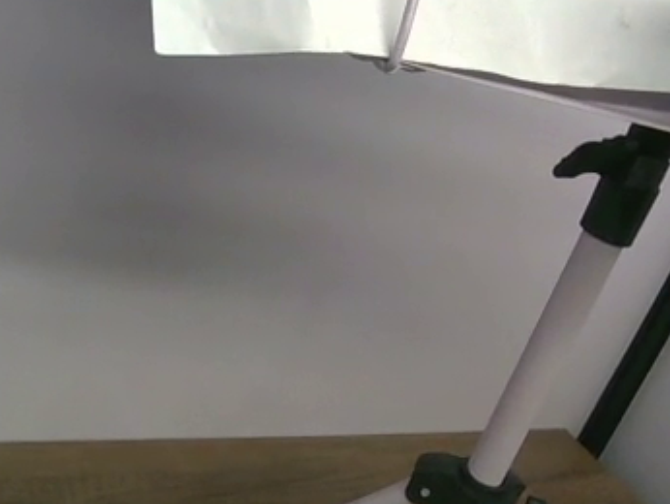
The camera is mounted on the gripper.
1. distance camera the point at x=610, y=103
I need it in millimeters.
about 234 mm
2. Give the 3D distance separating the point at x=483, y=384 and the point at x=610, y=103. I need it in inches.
about 28.2 in
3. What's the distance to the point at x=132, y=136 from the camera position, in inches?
about 23.7 in
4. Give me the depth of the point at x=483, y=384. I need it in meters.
about 0.912 m
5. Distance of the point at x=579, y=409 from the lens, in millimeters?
about 1026 mm
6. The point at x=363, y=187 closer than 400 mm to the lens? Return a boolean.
false
